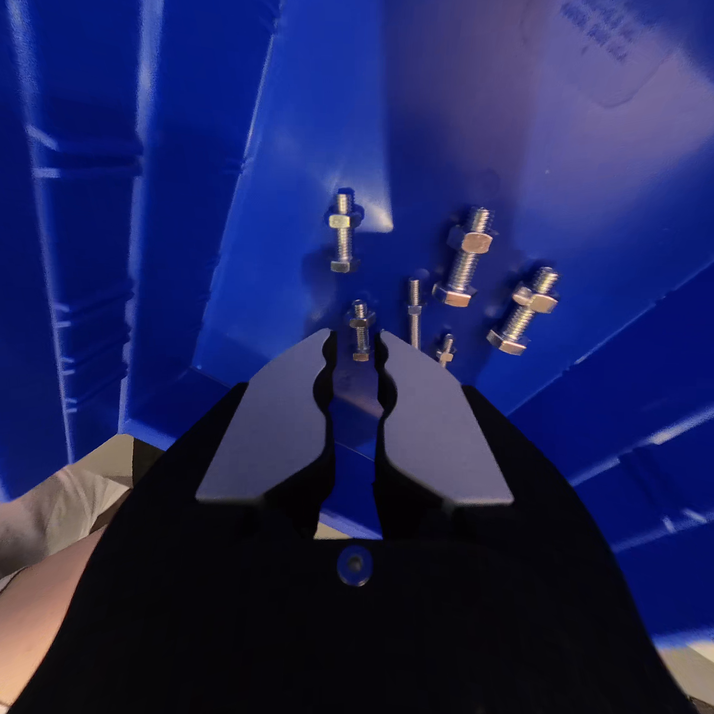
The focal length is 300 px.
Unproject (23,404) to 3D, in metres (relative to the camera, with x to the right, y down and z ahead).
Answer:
(-0.110, 0.016, 0.099)

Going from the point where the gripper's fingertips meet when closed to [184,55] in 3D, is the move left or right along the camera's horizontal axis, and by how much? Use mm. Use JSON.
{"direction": "left", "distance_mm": 46}

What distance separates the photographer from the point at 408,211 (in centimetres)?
12.7

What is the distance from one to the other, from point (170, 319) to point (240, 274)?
4.0cm

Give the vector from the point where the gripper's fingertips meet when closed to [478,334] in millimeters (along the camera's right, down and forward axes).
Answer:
(62, -2, 9)

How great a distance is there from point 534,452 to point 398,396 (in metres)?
0.04

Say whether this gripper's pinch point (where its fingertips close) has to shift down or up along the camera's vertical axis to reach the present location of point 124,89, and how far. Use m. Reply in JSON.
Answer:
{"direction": "up", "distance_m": 0.055}

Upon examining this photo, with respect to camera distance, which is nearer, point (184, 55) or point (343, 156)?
point (184, 55)

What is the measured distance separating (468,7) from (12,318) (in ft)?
0.53

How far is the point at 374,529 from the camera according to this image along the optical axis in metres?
0.19

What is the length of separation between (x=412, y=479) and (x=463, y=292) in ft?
0.28

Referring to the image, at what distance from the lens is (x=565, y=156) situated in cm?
10.8

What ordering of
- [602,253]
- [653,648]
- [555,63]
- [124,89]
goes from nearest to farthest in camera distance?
[653,648] < [124,89] < [555,63] < [602,253]

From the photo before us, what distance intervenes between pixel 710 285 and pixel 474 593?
0.15 m

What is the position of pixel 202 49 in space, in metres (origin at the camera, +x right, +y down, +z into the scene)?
(-0.043, -0.086, 0.084)

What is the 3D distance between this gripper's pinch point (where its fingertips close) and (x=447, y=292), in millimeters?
46

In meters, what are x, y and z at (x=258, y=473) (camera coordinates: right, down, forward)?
(-0.022, 0.026, 0.067)

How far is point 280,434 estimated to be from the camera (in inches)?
3.00

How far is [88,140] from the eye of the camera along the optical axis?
0.07m

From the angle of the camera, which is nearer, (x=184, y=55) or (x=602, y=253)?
(x=184, y=55)

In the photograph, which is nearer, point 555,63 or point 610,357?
point 555,63

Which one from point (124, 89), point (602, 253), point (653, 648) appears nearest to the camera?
point (653, 648)

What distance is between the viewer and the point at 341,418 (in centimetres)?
20.2

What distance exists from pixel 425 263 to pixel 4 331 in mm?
143

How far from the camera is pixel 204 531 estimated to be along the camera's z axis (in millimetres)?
56

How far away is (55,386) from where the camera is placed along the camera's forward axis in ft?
0.35

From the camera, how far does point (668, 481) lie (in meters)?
0.10
